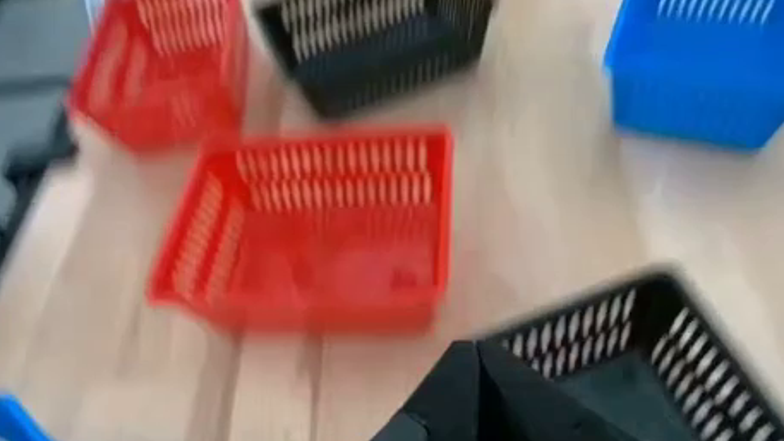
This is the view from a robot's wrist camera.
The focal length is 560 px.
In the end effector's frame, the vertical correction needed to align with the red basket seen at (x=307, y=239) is 49 mm down.
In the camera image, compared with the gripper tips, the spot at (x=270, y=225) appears higher.
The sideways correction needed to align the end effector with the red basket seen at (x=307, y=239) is 81 mm left.
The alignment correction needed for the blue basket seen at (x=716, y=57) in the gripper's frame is 198 mm right and 59 mm up.
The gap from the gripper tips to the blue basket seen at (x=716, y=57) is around 382 mm.
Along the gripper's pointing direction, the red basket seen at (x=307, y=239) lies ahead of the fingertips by 237 mm.
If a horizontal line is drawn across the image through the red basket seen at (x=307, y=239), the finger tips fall below it.
